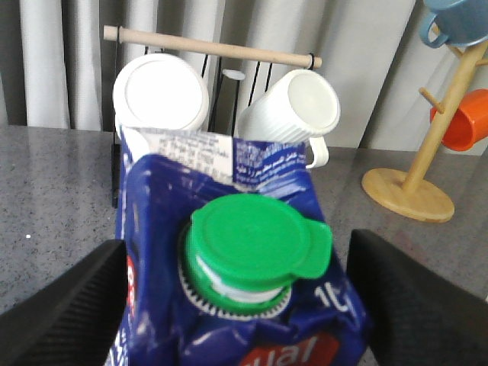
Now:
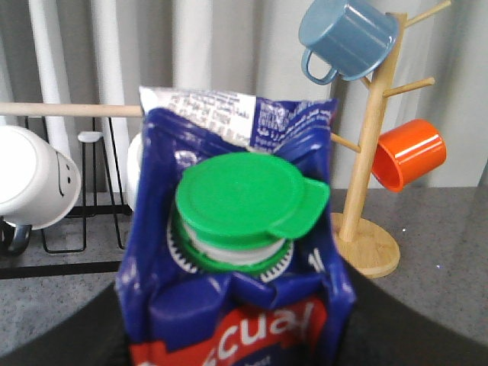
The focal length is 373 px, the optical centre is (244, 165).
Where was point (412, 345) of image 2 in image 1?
on the gripper
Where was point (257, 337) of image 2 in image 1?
out of view
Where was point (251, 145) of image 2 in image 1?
moved
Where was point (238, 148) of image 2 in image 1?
moved
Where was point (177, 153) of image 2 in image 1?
moved
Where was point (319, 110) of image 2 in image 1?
moved
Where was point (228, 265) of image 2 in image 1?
moved
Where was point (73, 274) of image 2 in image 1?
hidden
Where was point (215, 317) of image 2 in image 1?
on the gripper
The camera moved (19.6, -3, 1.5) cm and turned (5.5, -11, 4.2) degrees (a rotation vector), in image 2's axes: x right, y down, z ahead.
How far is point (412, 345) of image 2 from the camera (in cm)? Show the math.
In image 1: it moves with the camera, so can't triangulate
Depth: about 6.5 cm
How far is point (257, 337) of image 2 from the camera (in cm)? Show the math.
In image 1: out of view, so can't triangulate
Depth: about 8.3 cm
